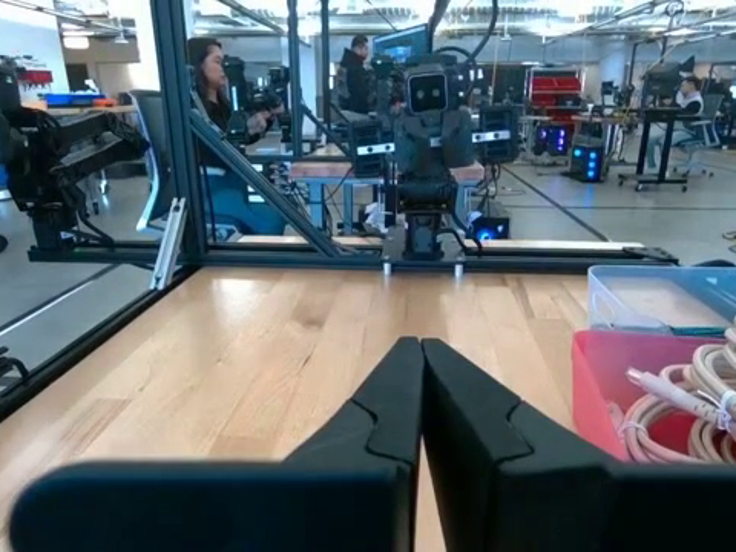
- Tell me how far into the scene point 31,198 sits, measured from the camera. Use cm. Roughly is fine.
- Estimated at 77cm.
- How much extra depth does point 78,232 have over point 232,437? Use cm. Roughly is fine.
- 45cm, approximately.
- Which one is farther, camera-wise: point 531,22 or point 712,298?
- Point 531,22.
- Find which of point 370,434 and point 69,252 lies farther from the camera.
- It's point 69,252.
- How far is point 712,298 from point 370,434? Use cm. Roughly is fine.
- Looks like 59cm.
